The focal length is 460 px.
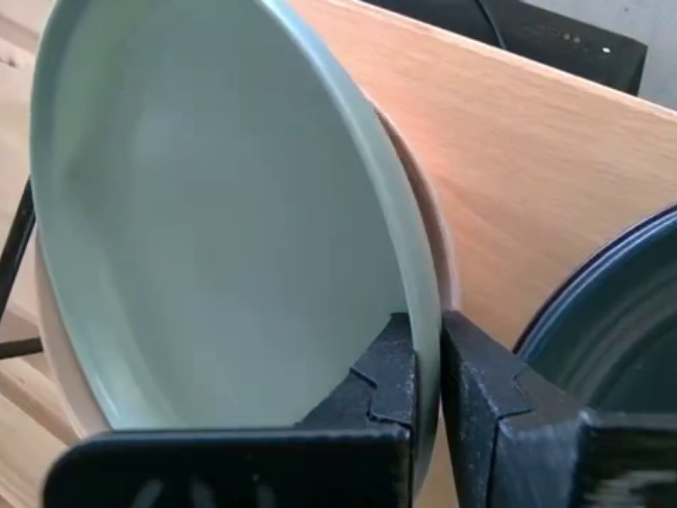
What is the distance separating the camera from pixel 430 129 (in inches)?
6.71

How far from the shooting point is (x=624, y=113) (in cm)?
14.6

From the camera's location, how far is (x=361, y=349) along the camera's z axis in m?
0.12

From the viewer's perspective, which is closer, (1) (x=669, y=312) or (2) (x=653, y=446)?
(2) (x=653, y=446)

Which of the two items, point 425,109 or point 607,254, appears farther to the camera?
point 425,109

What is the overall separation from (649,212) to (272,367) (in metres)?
0.13

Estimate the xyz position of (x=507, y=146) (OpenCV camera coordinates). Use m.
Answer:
(0.061, -0.039, 0.160)

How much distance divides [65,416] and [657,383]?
1.588ft

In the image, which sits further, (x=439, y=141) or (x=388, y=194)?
(x=439, y=141)

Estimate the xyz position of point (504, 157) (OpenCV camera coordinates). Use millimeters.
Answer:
(60, -35, 160)

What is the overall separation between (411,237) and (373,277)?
29 millimetres

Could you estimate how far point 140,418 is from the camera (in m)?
0.18

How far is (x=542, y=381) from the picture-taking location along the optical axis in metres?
0.07

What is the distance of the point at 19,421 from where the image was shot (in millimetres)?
465

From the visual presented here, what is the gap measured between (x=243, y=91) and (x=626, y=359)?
0.13 m

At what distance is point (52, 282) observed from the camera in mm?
192

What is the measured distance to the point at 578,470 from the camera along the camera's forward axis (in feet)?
0.13
